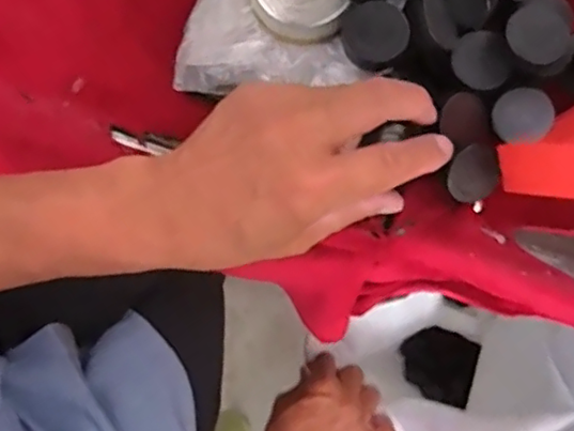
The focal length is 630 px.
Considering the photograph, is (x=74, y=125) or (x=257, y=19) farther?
(x=74, y=125)

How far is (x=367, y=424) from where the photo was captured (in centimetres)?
56.5

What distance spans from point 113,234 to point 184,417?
229 mm

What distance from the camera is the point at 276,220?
0.916 feet

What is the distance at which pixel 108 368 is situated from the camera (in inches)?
18.78

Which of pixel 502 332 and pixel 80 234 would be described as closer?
pixel 80 234

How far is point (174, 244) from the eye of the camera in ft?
0.964

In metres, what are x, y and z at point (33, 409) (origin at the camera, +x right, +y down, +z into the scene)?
(-0.166, 0.126, 0.432)

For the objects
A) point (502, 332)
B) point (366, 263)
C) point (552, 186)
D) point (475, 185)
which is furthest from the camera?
point (502, 332)

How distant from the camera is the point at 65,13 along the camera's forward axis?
1.237ft

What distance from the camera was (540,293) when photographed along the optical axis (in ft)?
1.175

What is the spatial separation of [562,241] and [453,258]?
59mm

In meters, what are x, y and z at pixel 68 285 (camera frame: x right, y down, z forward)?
(-0.161, 0.051, 0.482)

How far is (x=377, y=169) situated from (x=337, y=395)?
322 millimetres

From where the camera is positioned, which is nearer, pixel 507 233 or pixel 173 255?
pixel 173 255

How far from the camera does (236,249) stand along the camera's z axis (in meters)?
0.293

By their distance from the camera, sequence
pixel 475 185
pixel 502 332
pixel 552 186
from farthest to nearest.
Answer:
pixel 502 332, pixel 475 185, pixel 552 186

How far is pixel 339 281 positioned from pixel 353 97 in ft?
0.510

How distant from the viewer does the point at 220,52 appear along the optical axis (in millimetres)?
332

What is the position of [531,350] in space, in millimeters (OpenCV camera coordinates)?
(302, 165, 772)

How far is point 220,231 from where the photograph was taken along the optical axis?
28.7 centimetres

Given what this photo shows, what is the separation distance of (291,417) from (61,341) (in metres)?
0.198

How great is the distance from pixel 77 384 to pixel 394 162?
28.1cm
